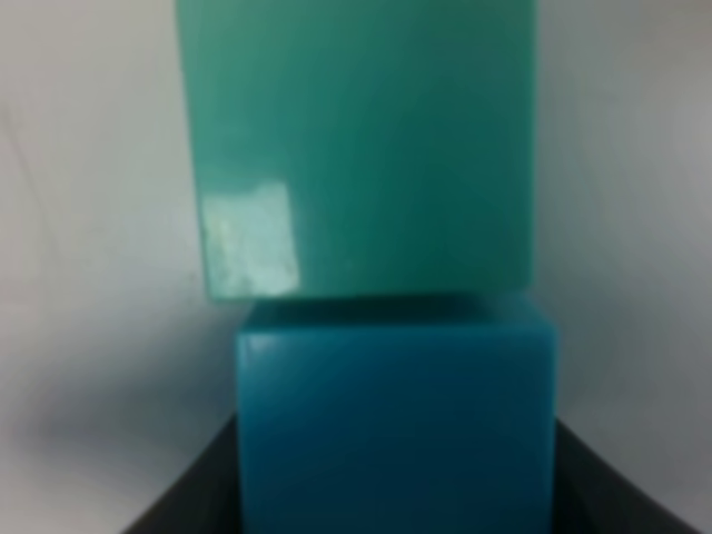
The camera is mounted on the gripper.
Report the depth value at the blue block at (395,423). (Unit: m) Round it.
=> 0.09
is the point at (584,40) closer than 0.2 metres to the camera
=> Yep.
